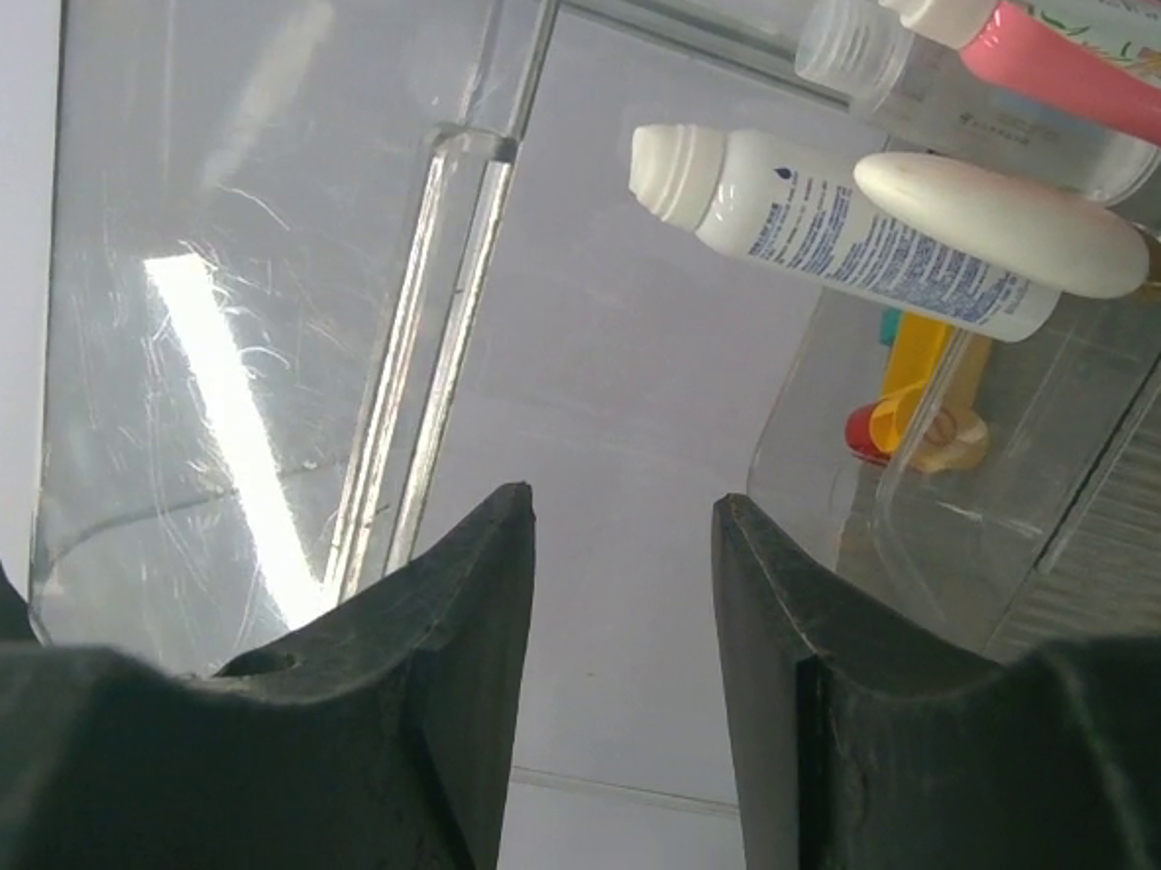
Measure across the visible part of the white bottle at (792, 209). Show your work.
True size ≈ 15.5 cm
Edge pixels: (632, 158), (1057, 293)
Apparent size = √((1057 - 632)² + (293 - 158)²) = 446 px
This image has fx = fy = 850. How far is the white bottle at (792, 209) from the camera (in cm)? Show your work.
Distance from the camera = focal length × true size / apparent size = 850 × 15.5 / 446 = 29.5 cm
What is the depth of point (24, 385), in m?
0.618
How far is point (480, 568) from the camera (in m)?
0.103
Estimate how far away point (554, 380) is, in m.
0.689
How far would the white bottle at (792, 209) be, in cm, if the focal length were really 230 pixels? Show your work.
Distance from the camera = focal length × true size / apparent size = 230 × 15.5 / 446 = 8.0 cm
